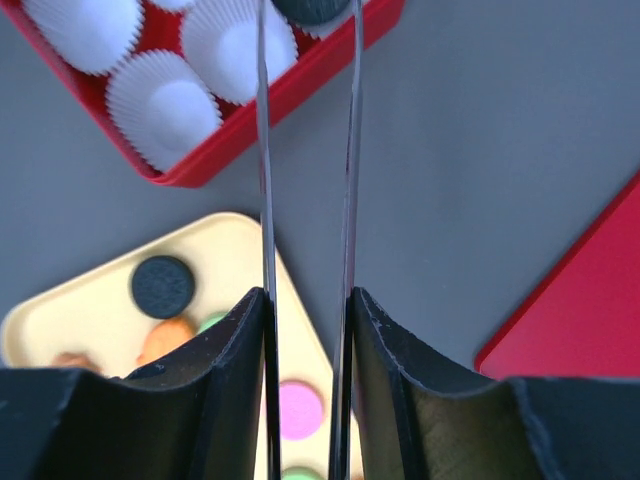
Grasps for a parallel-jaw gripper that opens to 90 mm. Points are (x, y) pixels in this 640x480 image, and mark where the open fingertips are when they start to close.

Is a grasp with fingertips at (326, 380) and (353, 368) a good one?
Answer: No

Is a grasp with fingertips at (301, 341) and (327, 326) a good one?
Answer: Yes

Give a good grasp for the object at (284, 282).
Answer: [[287, 322], [321, 306]]

